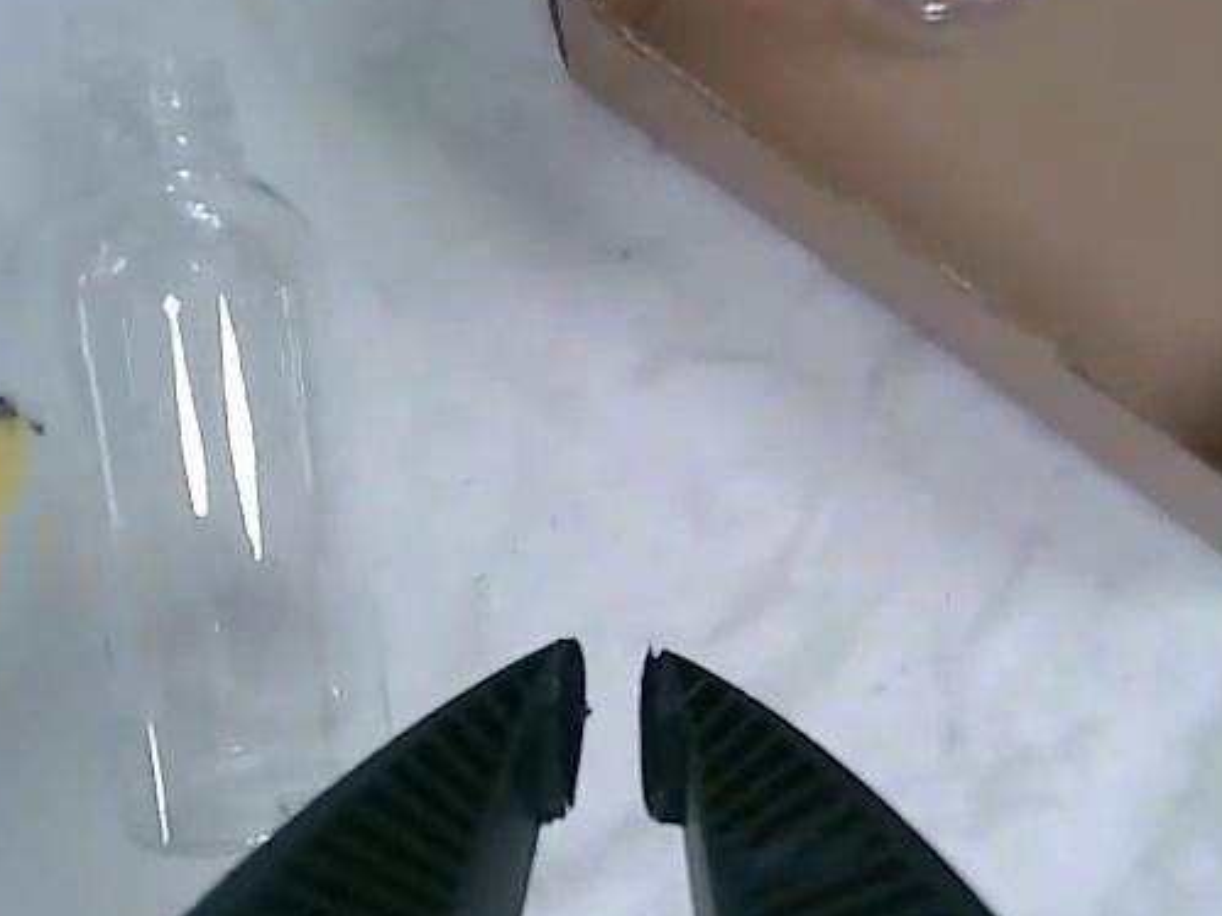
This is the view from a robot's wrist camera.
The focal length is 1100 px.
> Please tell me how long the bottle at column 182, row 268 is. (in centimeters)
13.4 centimeters
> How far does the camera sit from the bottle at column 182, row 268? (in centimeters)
18.1 centimeters
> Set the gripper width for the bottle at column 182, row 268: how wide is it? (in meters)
0.039 meters
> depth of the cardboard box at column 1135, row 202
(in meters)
0.188 meters
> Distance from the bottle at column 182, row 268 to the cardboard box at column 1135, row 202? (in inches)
6.3 inches
